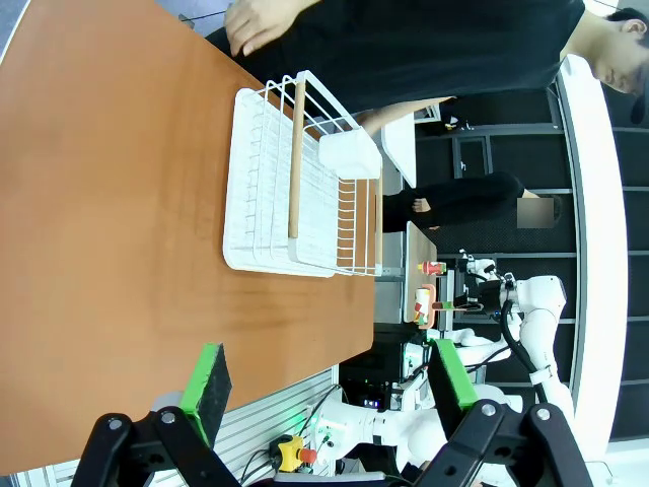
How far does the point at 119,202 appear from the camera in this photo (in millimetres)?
389

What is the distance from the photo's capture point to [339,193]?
1.024 metres

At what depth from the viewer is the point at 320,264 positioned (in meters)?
0.859

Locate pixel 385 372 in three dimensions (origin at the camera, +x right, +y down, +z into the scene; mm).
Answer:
(312, 627, 1774)

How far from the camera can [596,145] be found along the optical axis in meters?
2.797

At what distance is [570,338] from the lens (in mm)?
2899

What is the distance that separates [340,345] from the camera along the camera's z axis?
39.66 inches

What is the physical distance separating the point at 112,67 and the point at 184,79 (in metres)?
0.135

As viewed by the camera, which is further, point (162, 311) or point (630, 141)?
point (630, 141)

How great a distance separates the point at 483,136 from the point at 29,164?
3866 millimetres

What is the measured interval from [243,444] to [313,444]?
0.321m

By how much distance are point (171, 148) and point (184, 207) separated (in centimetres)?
8.5

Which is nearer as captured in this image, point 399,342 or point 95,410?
point 95,410

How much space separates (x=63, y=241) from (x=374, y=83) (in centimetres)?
61.5

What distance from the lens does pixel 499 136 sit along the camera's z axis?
133.01 inches

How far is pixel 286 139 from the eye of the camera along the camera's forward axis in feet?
2.485

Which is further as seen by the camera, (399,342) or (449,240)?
(449,240)

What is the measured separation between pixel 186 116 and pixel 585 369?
364.3 centimetres

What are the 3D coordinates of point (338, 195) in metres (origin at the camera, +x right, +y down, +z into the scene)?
(0.039, -0.148, 1.010)

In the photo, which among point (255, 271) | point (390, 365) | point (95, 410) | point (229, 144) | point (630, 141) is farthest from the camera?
point (630, 141)

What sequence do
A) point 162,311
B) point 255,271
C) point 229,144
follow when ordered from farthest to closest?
point 255,271 > point 229,144 > point 162,311

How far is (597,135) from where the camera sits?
2.796 meters

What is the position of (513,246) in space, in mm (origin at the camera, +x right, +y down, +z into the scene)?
(1804, -28, 3191)
